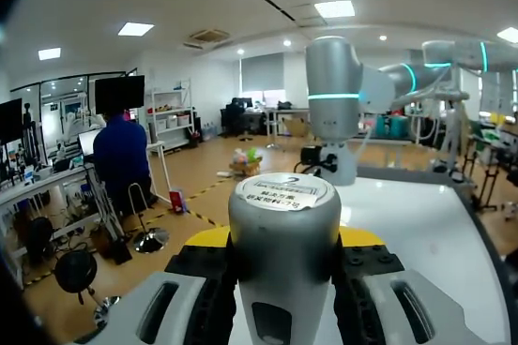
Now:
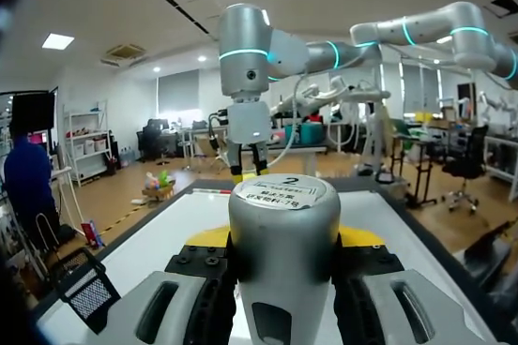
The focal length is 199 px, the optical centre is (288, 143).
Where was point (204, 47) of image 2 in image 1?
[289, 32]
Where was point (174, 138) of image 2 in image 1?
[258, 116]
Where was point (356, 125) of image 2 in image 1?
[436, 120]
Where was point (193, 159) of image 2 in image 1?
[277, 138]
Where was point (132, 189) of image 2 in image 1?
[215, 162]
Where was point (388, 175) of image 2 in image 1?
[459, 174]
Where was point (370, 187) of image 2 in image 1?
[443, 183]
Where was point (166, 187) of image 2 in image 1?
[253, 162]
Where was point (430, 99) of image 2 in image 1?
[505, 101]
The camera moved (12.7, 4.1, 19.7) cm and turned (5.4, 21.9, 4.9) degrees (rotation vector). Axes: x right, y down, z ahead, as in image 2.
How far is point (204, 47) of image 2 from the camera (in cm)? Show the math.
Match in image 1: (289, 32)
Lens distortion: too large to triangulate
Estimated depth ~ 359.8 cm
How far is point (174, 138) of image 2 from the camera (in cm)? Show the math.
Match in image 1: (258, 116)
Lens distortion: too large to triangulate
Estimated depth ~ 463.8 cm
